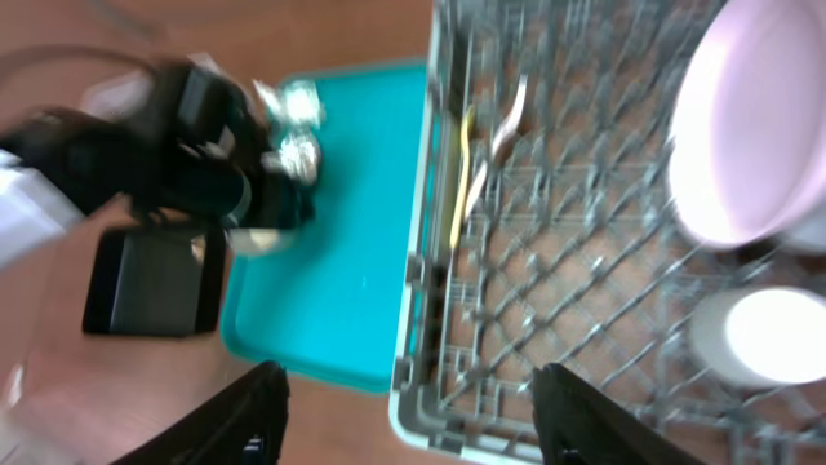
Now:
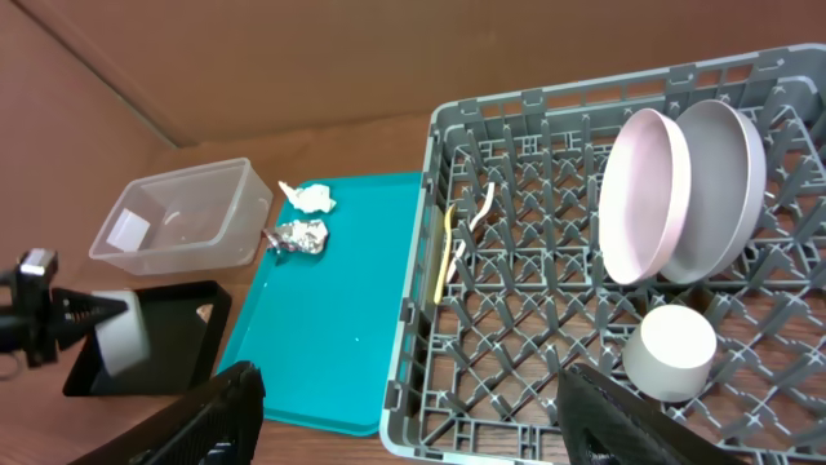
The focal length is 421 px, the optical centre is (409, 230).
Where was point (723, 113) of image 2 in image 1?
out of view
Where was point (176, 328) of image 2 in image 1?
[174, 264]
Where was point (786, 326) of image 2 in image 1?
out of view
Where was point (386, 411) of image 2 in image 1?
[395, 392]
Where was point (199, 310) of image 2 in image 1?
[193, 247]
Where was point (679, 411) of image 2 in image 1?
[761, 393]
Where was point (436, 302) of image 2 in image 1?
[453, 245]
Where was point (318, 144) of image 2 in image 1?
[298, 24]
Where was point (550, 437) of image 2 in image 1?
hidden
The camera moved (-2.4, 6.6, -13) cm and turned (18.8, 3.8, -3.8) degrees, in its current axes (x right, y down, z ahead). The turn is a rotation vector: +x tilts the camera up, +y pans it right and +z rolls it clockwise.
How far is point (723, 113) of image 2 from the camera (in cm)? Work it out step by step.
In image 1: out of view, so can't triangulate
Estimated depth: about 38.3 cm
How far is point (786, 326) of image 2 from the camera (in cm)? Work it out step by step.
In image 1: out of view, so can't triangulate
Estimated depth: about 42.9 cm
